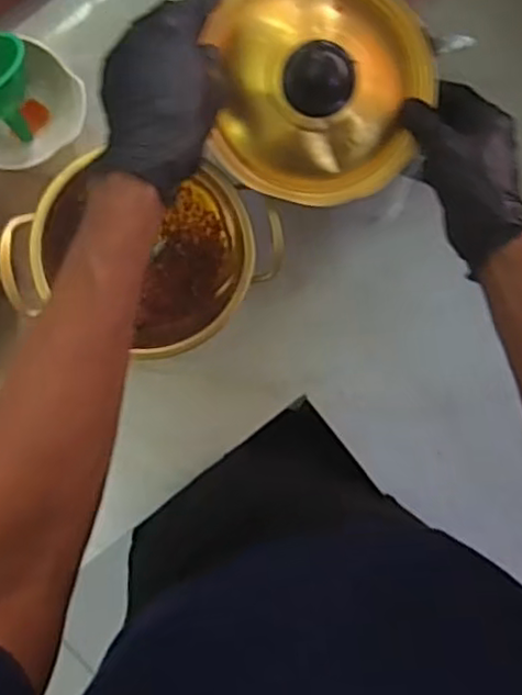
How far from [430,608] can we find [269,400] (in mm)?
279

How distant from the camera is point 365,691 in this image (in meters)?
0.432

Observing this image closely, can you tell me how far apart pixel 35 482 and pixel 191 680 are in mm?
155

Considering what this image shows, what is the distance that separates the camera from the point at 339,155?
51.1 cm

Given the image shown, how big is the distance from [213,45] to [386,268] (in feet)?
0.846

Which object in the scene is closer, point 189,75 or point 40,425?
point 40,425

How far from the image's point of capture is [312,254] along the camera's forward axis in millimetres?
637

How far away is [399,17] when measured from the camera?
0.488 m

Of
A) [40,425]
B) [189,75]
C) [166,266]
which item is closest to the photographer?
[40,425]

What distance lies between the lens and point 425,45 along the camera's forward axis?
19.32 inches

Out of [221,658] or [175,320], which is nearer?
[221,658]

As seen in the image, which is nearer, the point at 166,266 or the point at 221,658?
the point at 221,658

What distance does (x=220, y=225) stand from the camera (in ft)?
2.067

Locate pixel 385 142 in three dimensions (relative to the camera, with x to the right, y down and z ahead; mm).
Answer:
(94, -158, 511)

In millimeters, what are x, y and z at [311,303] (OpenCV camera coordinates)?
(48, -46, 653)

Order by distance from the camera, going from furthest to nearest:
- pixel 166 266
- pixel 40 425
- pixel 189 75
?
pixel 166 266, pixel 189 75, pixel 40 425

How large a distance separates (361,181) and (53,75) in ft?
0.887

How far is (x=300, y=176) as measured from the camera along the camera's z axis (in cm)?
51.6

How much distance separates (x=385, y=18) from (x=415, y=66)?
0.043 metres

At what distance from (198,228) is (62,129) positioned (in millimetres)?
145

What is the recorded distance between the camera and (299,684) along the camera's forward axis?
1.424 ft

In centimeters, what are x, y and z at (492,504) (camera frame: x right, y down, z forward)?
(22.5, 14.5, 70.1)

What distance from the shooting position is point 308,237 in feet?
2.071
